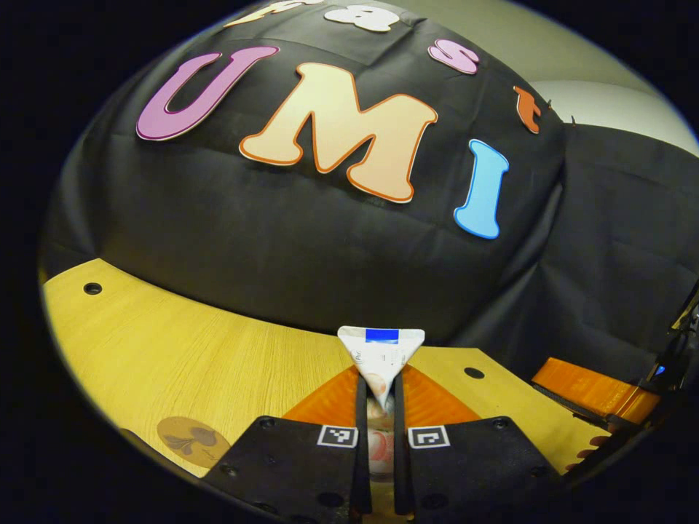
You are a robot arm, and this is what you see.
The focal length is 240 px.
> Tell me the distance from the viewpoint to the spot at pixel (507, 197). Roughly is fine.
Approximately 49cm.
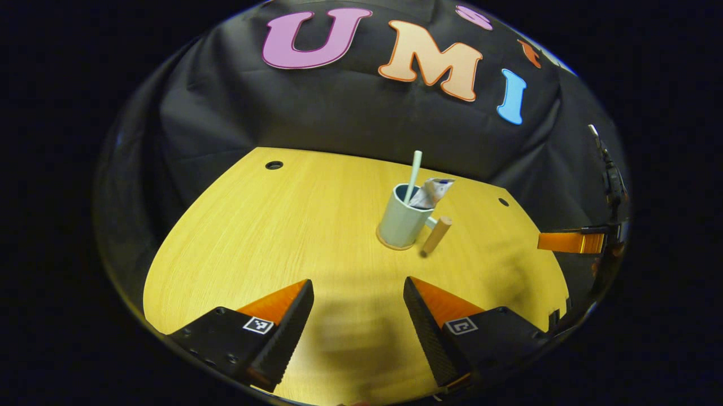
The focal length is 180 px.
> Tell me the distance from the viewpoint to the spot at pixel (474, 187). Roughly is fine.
Approximately 52cm.
